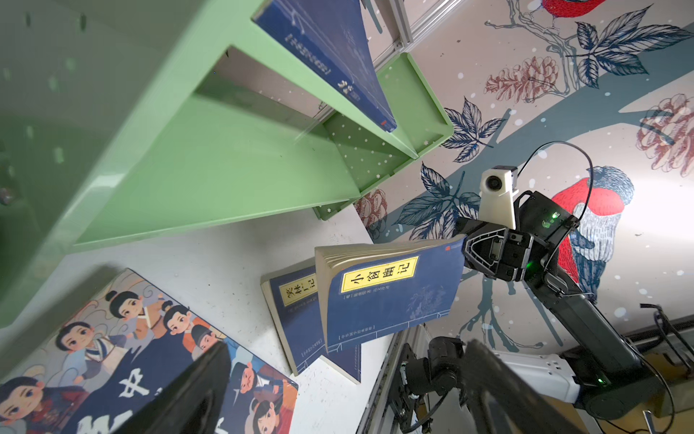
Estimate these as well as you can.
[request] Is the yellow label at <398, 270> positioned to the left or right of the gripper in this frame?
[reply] The answer is right.
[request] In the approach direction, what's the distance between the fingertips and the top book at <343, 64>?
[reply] The top book at <343, 64> is 8.3 cm ahead.
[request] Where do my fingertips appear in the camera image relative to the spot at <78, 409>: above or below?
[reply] In the camera image, the fingertips are above the spot at <78, 409>.
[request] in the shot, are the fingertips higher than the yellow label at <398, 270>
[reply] No.
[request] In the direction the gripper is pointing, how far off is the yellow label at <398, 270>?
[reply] Estimated 12.6 cm.
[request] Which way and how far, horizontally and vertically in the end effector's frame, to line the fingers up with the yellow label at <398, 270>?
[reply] You'd move 5.4 cm right and 6.6 cm down.
